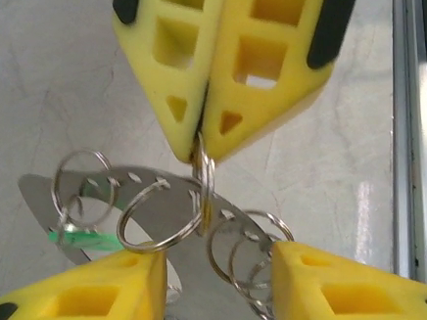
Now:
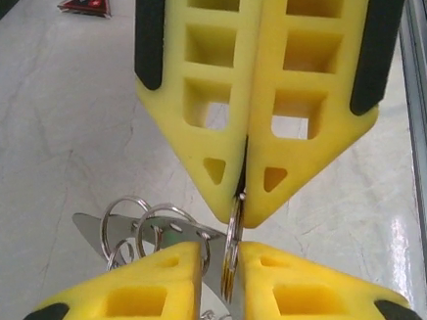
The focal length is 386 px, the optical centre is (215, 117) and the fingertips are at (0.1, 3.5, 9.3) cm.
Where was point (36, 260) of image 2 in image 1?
[8, 199]
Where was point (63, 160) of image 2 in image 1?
[38, 100]
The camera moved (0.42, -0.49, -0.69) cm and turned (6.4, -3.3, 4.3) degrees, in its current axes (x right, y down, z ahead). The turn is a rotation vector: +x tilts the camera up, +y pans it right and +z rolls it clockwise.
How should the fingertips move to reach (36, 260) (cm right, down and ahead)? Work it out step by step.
Match in image 1: (8, 199)
Lens distortion: small
With the camera's turn undone = (8, 199) rotated by (-6.4, 3.3, -4.3) degrees = (38, 257)
Parallax in y = 257 - 260 = -3 px, too small to triangulate
Depth by eye: about 27.1 cm
Right of the camera: about -12.7 cm
Down from the camera: about 10.2 cm
From the fingertips = (right, down, depth) - fingertips = (-12.7, 10.2, 27.1) - (0.1, 3.5, 9.3) = (-12.8, 6.7, 17.8) cm
Between the fingers? no
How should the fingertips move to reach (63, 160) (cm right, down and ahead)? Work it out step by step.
Match in image 1: (38, 100)
Lens distortion: small
With the camera's turn undone = (38, 100) rotated by (-6.4, 3.3, -4.3) degrees = (65, 155)
Parallax in y = 155 - 160 = -5 px, too small to triangulate
Depth by eye: about 32.3 cm
Right of the camera: about -12.9 cm
Down from the camera: about 3.6 cm
From the fingertips = (right, down, depth) - fingertips = (-12.9, 3.6, 32.3) - (0.1, 3.5, 9.3) = (-13.0, 0.1, 23.0) cm
Between the fingers? no
